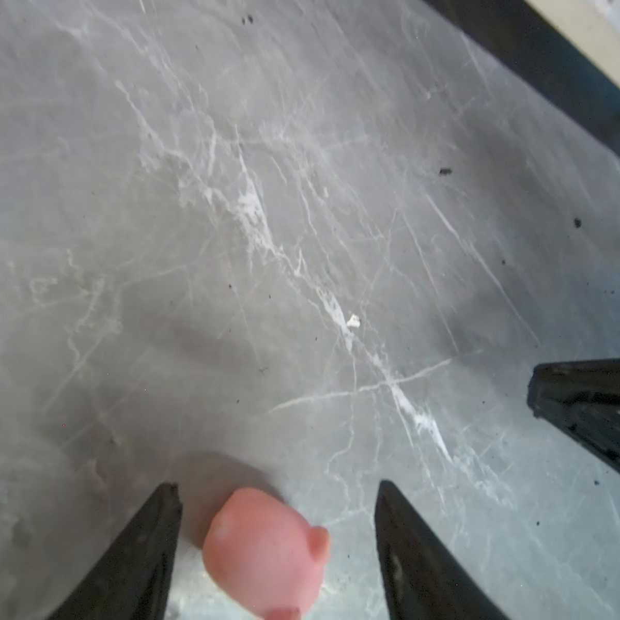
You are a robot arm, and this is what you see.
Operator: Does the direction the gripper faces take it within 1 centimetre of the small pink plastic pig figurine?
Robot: nope
